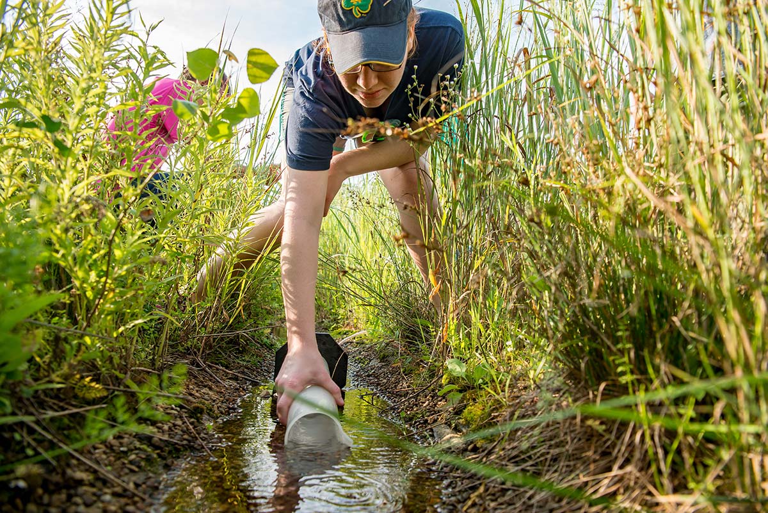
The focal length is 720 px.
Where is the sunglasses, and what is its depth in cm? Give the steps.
Position in the image: (374, 68)
Edge pixels: (342, 73), (404, 63)
Span in the image = sqrt((404 - 342)^2 + (73 - 63)^2) = 63 px
Physical span ≈ 12.8 cm
Distance from the camera = focal length * physical span / span in the image = 720 * 12.8 / 63 = 146.3 cm
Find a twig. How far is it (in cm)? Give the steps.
Position in the image: (88, 462)
Edge pixels: (24, 421), (149, 501)
Span in the image = sqrt((149 - 24)^2 + (501 - 421)^2) = 148 px
Physical span ≈ 20.0 cm
Distance from the camera = focal length * physical span / span in the image = 720 * 20.0 / 148 = 97.3 cm
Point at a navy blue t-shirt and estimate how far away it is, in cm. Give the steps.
Position in the image: (340, 106)
Edge pixels: (283, 134), (463, 41)
Span in the image = sqrt((463 - 283)^2 + (134 - 41)^2) = 203 px
Physical span ≈ 45.8 cm
Distance from the camera = focal length * physical span / span in the image = 720 * 45.8 / 203 = 162.4 cm
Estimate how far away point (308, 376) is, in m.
1.424
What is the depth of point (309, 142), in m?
1.536
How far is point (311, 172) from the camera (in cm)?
154.8
